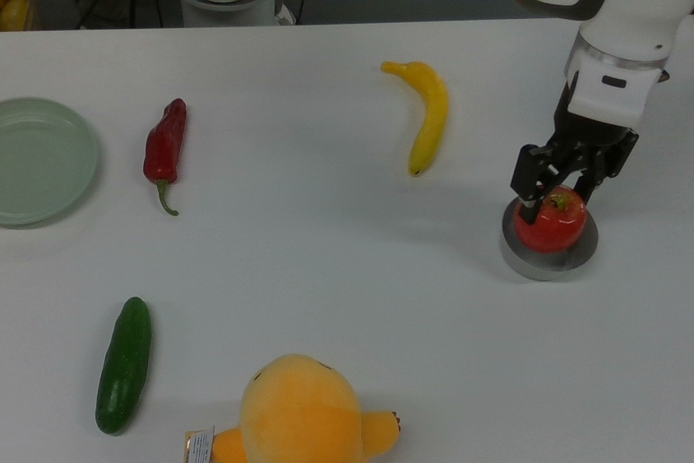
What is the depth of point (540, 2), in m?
0.683
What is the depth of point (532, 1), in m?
0.689
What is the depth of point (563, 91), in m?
0.756
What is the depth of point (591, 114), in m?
0.682
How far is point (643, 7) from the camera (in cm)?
64.2
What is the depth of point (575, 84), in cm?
68.8
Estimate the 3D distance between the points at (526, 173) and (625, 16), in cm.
18.5
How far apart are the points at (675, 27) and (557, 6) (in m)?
0.106
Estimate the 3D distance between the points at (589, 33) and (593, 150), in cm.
14.5
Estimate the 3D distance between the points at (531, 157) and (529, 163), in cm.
0.8
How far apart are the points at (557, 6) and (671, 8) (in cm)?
9.4
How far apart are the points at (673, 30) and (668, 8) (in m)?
0.037
